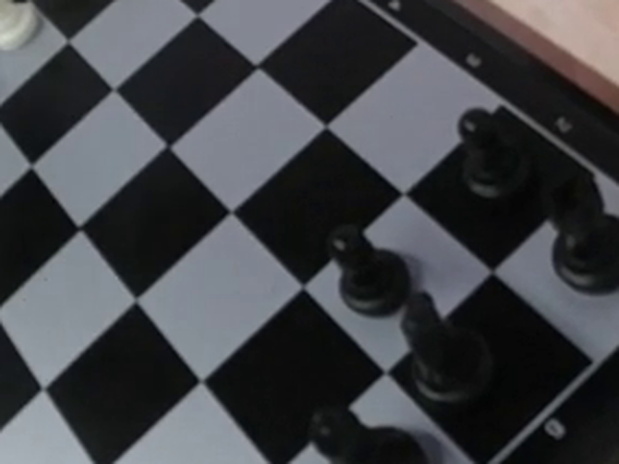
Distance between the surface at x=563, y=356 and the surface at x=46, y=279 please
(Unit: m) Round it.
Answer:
It's about 0.14 m.
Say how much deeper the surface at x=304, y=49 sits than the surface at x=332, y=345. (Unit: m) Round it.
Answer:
0.05 m farther.
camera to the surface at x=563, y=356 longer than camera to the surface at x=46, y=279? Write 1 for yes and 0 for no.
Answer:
0
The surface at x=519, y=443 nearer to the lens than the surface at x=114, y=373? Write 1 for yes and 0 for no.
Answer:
1
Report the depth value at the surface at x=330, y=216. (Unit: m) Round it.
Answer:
Depth: 0.26 m.
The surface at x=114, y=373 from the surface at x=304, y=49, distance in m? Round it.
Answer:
The distance is about 0.10 m.
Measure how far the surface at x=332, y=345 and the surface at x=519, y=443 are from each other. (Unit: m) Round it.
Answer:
Roughly 0.05 m.
